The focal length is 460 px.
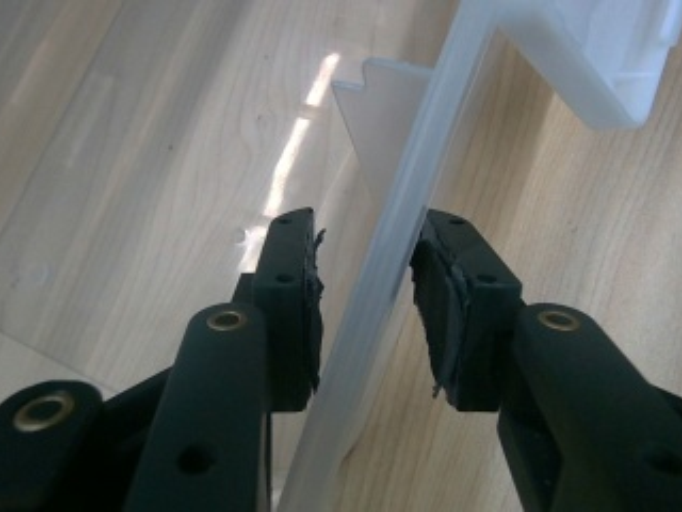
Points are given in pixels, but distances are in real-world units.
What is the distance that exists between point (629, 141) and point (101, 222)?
0.669 feet

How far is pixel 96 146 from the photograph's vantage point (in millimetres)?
201

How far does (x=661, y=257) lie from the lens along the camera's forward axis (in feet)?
0.492

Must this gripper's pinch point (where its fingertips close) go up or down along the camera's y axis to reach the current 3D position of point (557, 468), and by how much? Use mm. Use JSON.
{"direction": "down", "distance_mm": 27}

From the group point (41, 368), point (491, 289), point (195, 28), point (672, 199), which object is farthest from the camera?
point (195, 28)

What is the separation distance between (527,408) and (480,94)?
0.136m

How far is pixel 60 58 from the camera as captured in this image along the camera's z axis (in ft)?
0.710

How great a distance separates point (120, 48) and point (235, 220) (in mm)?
106

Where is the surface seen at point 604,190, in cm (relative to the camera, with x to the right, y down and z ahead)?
(8.9, -2.2, 15.8)

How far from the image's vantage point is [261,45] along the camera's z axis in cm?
19.7

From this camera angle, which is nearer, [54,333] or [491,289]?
[491,289]

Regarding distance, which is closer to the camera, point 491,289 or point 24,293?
point 491,289

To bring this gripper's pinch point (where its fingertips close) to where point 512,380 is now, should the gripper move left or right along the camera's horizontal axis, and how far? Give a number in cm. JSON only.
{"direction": "right", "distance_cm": 1.9}

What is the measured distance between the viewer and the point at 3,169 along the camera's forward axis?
208mm

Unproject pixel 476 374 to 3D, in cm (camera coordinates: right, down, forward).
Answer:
(2.3, 2.0, 7.9)

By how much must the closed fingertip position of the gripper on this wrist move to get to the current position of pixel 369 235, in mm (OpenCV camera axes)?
(2, -9, 58)

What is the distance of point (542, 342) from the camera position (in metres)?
0.067

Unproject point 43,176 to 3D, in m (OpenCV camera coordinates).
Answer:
(-0.132, -0.036, 0.203)

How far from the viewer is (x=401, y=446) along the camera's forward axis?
0.151 metres

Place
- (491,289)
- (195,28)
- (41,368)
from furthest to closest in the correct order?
(195,28) → (41,368) → (491,289)

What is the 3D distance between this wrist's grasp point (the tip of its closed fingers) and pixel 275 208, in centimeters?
7.8

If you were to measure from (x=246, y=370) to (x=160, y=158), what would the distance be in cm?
15.6

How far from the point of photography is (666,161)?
15.7 centimetres

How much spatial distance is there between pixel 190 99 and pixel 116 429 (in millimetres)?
166

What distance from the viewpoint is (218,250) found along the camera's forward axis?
0.587 ft

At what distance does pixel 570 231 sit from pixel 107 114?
19.5cm
